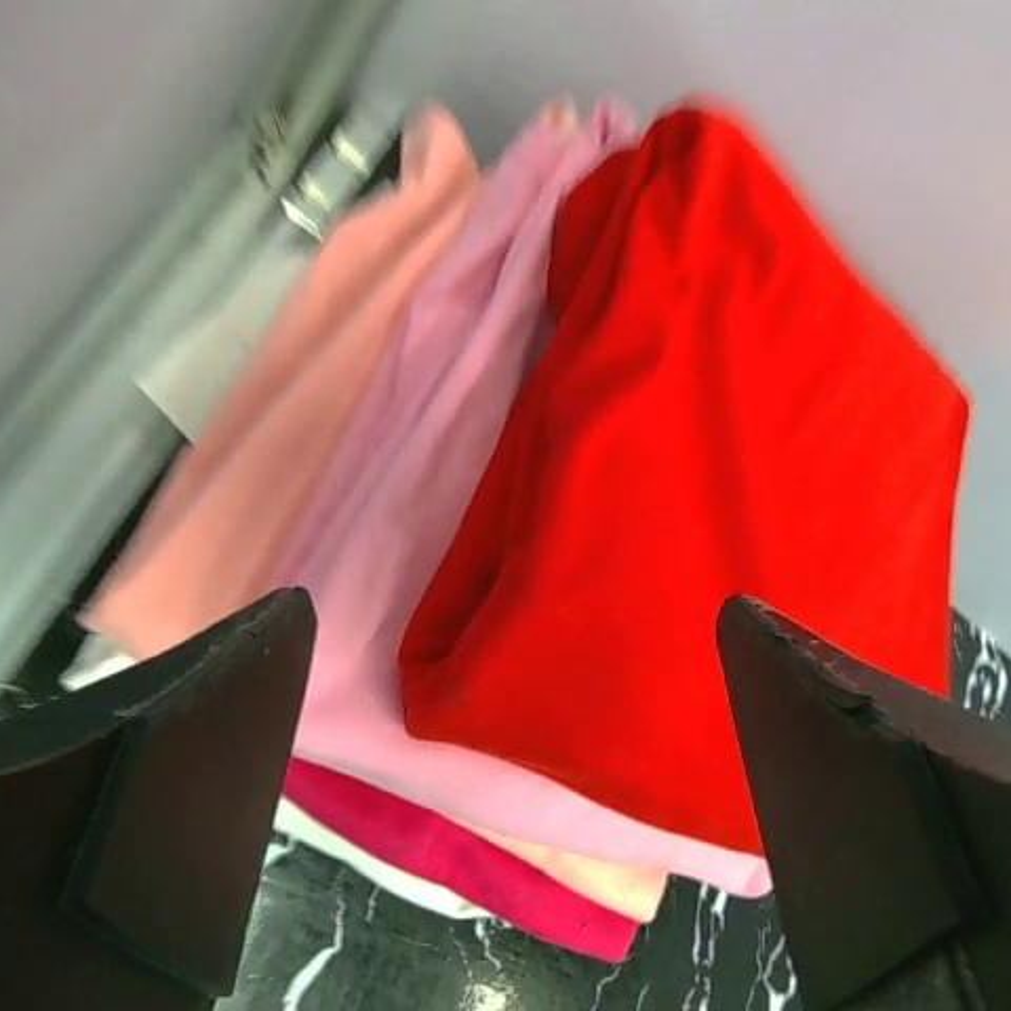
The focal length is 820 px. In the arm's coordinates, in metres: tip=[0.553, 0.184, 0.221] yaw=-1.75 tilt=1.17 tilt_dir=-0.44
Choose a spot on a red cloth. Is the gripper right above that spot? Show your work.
Red cloth: at (729, 426)
Spot straight below the gripper: (345, 647)
Error right in the image ≈ 0.088 m
Error up in the image ≈ 0.063 m
Image right, in the arm's axes = (cos(yaw), sin(yaw)) = (cos(-1.75), sin(-1.75)) = (-0.178, -0.984)
Image up, in the arm's axes = (-sin(yaw), cos(yaw)) = (0.984, -0.178)
Move = error right × image right + error up × image up = 0.088 × (-0.178, -0.984) + 0.063 × (0.984, -0.178) = (0.046, -0.098) m
Goal = tip + move = (0.553, 0.184) + (0.046, -0.098) = (0.599, 0.086) m
Length of the move = √(0.046² + (-0.098)²) = 0.108 m
Lined up (within 0.02 m)? 0.108 ≥ 0.02, so no
